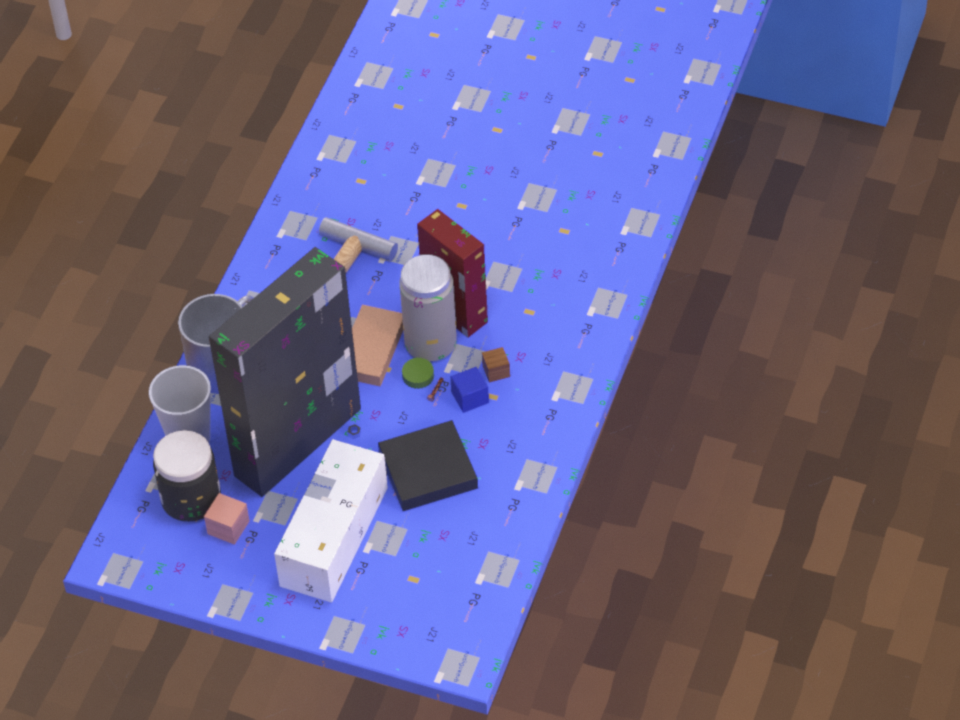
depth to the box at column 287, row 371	3.33 m
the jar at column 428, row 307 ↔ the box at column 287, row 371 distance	0.24 m
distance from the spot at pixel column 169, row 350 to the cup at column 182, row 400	1.01 m
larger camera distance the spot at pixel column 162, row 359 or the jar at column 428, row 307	the spot at pixel column 162, row 359
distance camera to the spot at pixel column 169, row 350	4.49 m
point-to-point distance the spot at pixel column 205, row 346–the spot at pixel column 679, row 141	0.78 m
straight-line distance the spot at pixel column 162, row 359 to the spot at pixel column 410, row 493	1.16 m
